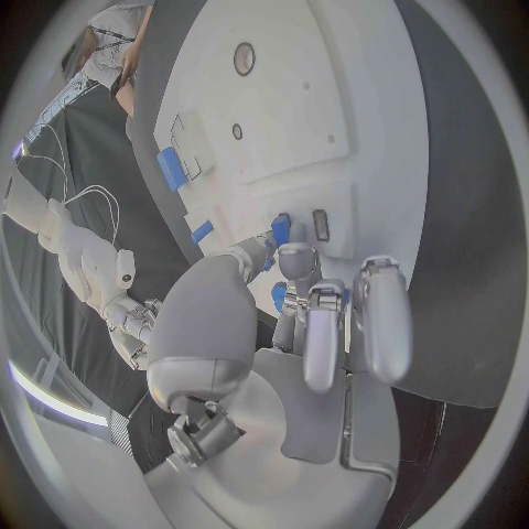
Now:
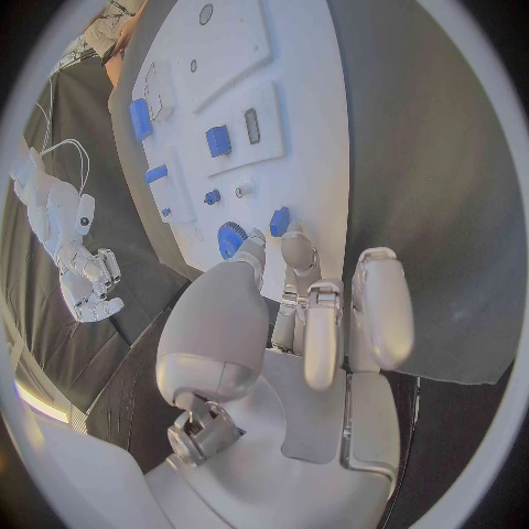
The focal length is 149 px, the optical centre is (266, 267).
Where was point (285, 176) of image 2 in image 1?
[350, 270]
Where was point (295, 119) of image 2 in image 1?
[368, 229]
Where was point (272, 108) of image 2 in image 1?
[347, 218]
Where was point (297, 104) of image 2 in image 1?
[371, 215]
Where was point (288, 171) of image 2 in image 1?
[353, 267]
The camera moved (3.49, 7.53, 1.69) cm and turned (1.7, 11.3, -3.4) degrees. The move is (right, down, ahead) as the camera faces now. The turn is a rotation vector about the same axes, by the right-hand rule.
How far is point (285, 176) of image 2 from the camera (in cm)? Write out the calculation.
In image 1: (350, 270)
Lens distortion: too large to triangulate
Estimated depth ≈ 12.4 cm
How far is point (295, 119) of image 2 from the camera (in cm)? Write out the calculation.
In image 1: (368, 229)
Lens distortion: too large to triangulate
Estimated depth ≈ 9.2 cm
